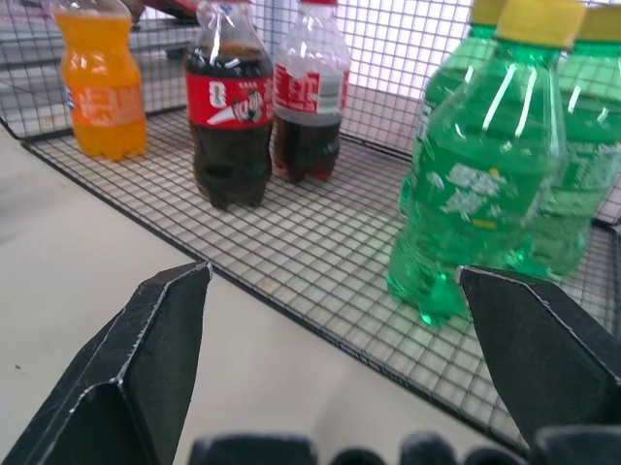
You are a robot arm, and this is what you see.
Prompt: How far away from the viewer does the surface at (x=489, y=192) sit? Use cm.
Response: Close to 16.7 centimeters.

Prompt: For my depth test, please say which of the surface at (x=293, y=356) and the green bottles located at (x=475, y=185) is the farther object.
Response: Farther: the surface at (x=293, y=356)

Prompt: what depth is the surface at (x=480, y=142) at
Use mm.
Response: 163 millimeters.

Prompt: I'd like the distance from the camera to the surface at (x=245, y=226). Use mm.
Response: That's 300 millimeters.

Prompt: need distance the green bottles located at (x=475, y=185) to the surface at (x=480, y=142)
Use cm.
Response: 1.8 centimeters

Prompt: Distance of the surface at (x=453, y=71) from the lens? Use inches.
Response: Depth: 8.8 inches.

